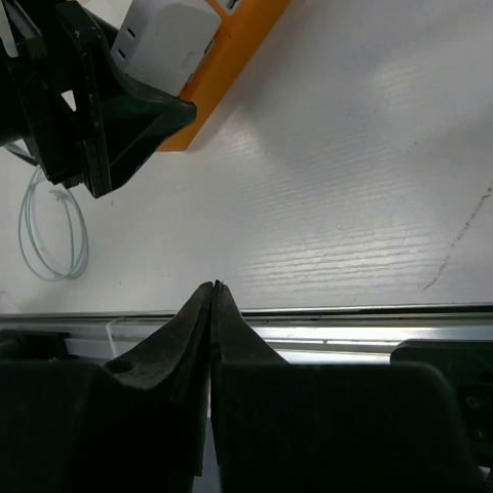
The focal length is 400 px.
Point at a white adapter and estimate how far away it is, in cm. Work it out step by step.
Position in the image: (163, 40)
Edges: (124, 19), (205, 55)
Span in pixels = √((205 - 124)² + (55 - 19)²) = 89 px
Physical span ≈ 5.1 cm
Depth = focal length · physical span / span in pixels = 400 · 5.1 / 89 = 22.9 cm
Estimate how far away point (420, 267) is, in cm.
23.0
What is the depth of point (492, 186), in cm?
20.1
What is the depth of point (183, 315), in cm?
11.0
